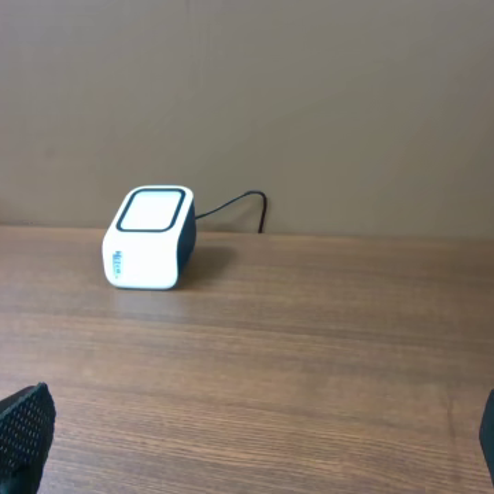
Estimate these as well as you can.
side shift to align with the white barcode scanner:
5.3 inches left.
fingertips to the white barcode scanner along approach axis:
14.8 inches.
